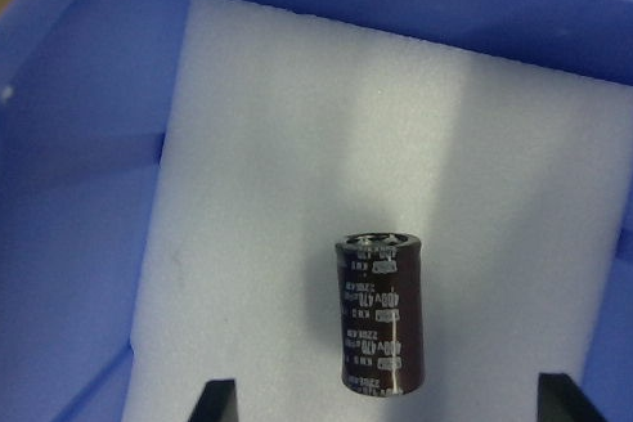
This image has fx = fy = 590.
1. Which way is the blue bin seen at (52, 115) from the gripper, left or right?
I'm going with left.
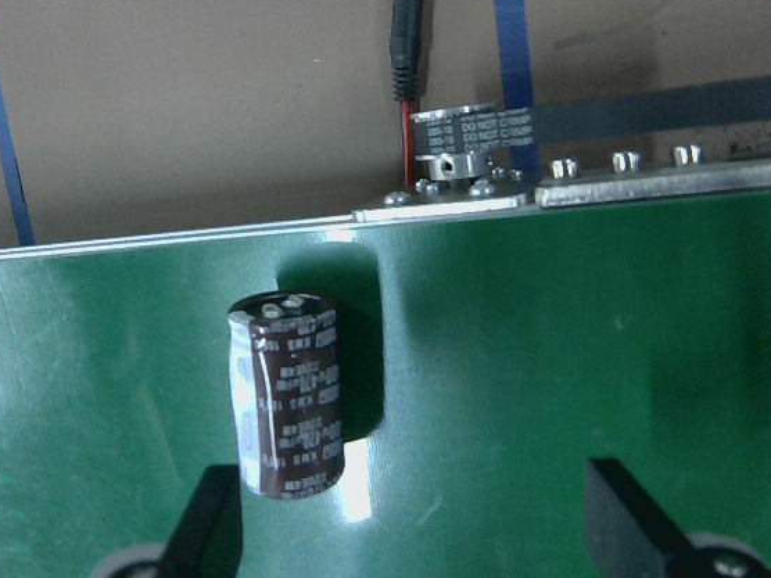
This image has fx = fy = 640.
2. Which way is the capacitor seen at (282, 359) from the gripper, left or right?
I'm going with left.
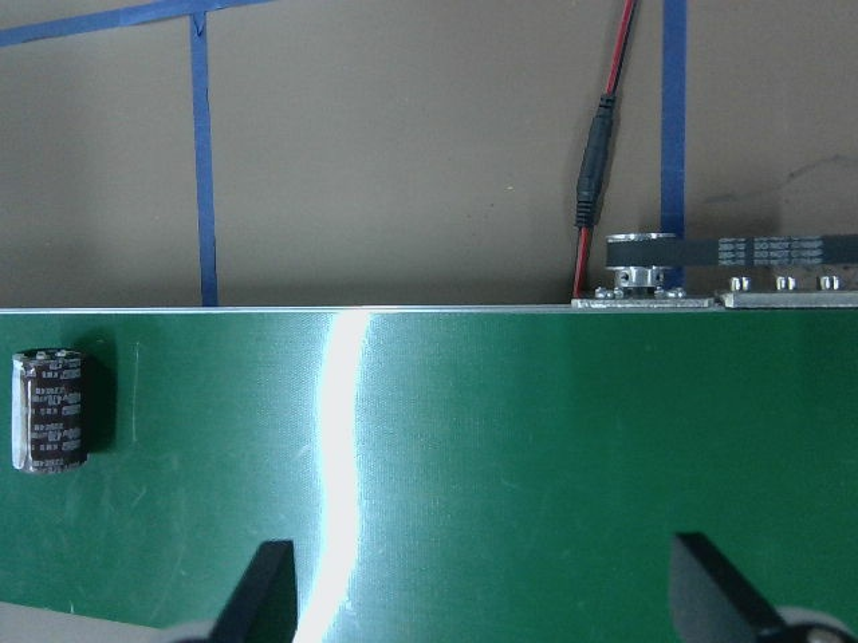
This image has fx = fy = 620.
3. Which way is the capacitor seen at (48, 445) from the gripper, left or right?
I'm going with left.
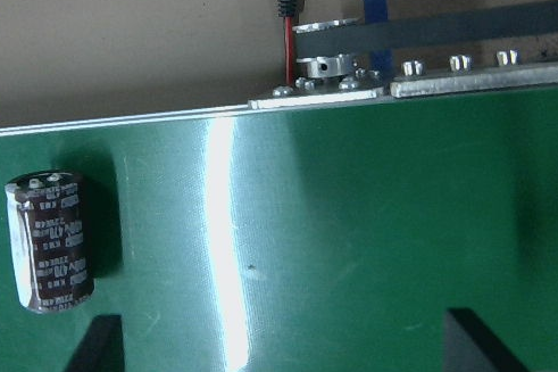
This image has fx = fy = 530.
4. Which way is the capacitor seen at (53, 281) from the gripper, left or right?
I'm going with left.
